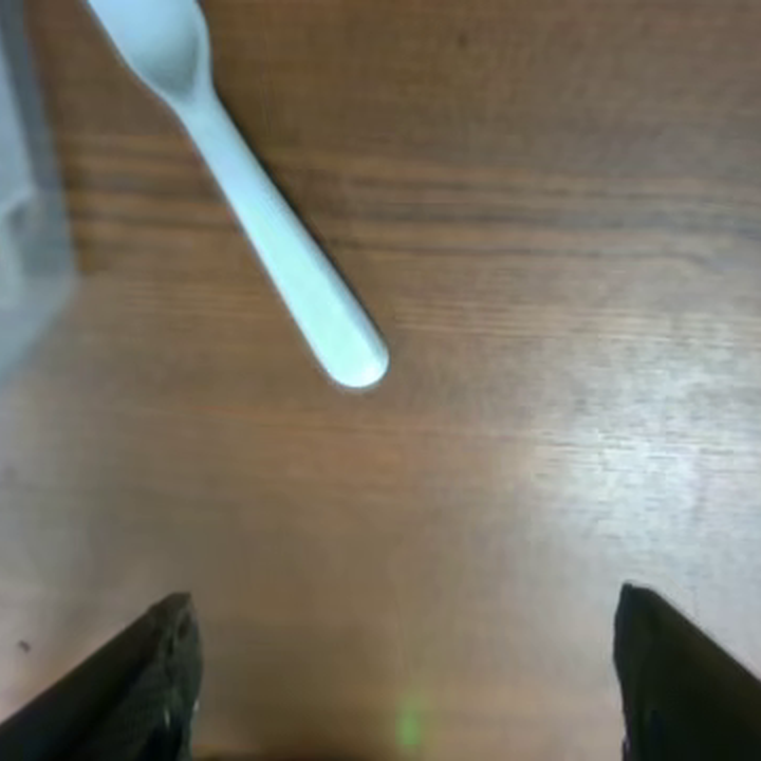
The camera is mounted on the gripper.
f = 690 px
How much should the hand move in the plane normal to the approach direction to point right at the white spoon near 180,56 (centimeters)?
5.6 cm left and 7.4 cm up
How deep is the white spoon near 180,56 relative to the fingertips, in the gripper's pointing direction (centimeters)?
roughly 12.8 cm
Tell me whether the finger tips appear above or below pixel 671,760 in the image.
above
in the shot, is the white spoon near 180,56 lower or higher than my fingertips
higher
